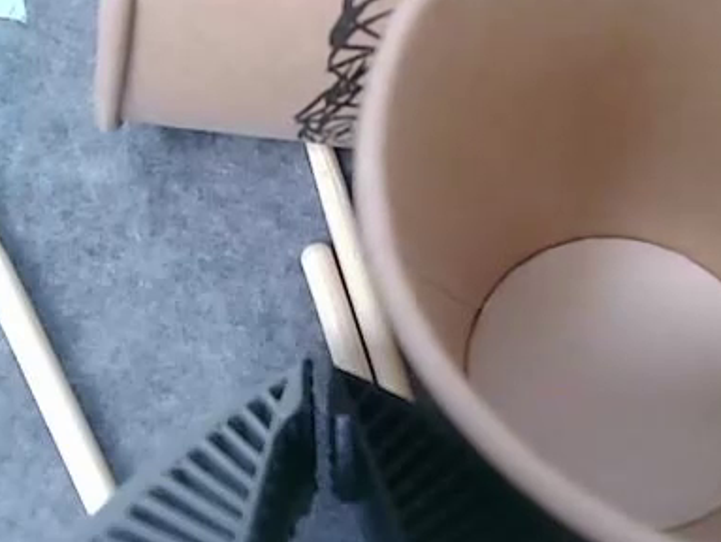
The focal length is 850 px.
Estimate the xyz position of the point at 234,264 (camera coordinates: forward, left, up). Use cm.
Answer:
(15.5, 2.3, 0.1)

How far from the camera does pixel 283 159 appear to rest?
0.161 metres

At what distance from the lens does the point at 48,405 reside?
142 mm

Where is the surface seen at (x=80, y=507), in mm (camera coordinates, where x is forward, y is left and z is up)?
(143, 46, -39)

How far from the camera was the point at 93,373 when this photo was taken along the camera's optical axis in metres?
0.148

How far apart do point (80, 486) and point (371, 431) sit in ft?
0.188

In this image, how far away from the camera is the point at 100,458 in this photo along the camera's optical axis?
0.462 ft

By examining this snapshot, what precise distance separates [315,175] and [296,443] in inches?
2.42

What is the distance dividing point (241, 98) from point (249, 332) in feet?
0.159

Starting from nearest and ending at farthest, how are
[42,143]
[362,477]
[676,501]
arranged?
[362,477] < [676,501] < [42,143]

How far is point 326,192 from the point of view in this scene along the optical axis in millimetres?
158

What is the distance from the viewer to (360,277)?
0.514 ft

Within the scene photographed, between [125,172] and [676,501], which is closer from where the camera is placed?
[676,501]

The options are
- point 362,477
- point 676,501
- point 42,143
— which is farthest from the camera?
point 42,143

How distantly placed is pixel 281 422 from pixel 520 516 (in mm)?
34

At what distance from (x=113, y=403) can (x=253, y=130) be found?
53mm

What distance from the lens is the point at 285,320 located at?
154mm

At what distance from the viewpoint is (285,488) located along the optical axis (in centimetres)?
10.6

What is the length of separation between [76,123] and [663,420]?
11.5 centimetres

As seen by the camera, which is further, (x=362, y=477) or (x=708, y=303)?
(x=708, y=303)

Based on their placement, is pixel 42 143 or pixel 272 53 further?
pixel 42 143

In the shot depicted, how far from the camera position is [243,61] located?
0.367 feet

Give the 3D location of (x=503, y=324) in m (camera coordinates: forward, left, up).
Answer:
(0.145, -0.025, -0.009)
